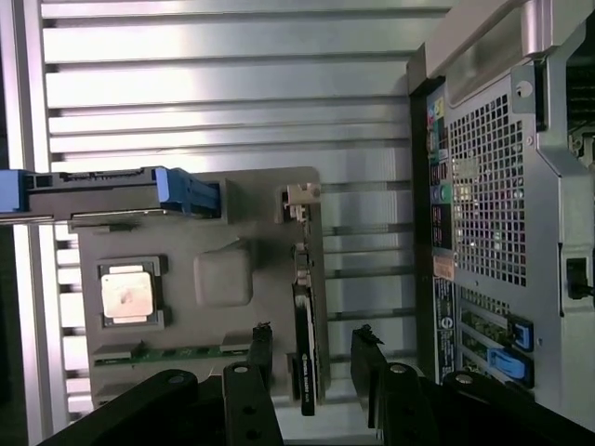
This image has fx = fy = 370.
> Along the viewing direction, how far away is the spot at pixel <417, 177>?
1. 32.1 centimetres
2. 70.2 centimetres
1
> Using depth, how far is the spot at pixel <99, 317> from the spot at pixel <17, 365>?
1. 22.0 centimetres
2. 11.3 centimetres
2
> Estimate how far from the lens the spot at pixel <107, 193> is.
1. 17.7 centimetres
2. 10.0 centimetres
1
> Depth to the spot at pixel <99, 317>, please.
1. 31.4 centimetres
2. 53.6 centimetres
1
> Find the distance between the spot at pixel <112, 271> and the camera.
1. 65.4 centimetres
2. 31.3 centimetres
3. 45.2 centimetres
4. 21.6 centimetres
2
> What depth does the camera see the spot at pixel <497, 147> at?
1. 5.1 centimetres
2. 10.6 centimetres
3. 2.5 centimetres
4. 22.0 centimetres
4
> What is the distance between the camera and the spot at pixel <127, 246>?
1. 32.4 centimetres
2. 61.9 centimetres
1
